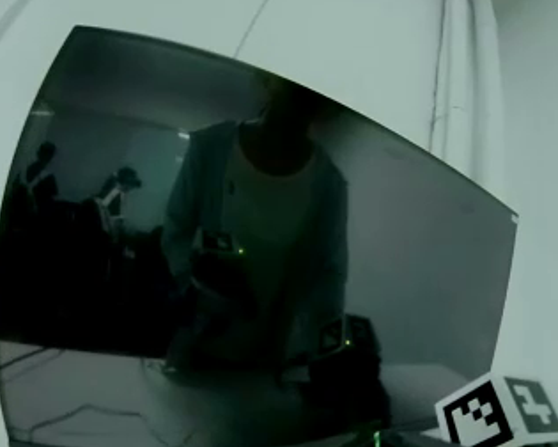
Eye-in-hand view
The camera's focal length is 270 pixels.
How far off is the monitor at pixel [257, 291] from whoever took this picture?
about 228mm

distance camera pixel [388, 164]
about 275mm

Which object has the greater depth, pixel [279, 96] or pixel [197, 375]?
pixel [279, 96]

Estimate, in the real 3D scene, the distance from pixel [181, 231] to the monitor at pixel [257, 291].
about 77mm

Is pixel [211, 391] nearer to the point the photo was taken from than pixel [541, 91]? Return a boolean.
true

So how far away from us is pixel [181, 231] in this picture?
about 220mm

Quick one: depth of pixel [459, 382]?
about 274mm

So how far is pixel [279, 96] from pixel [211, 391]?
about 261mm

